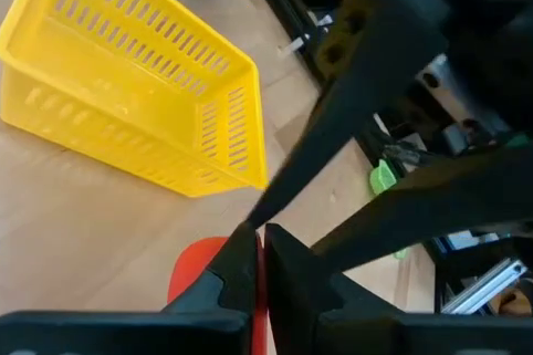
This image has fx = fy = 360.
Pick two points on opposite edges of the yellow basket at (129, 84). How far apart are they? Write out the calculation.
Physical span ≈ 15.6 cm
Edges: (5, 20), (261, 124)
Span in the image = √((261 − 5)² + (124 − 20)²) = 276 px
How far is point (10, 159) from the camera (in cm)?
18.1
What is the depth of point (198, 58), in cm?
26.4
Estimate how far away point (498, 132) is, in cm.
11.5
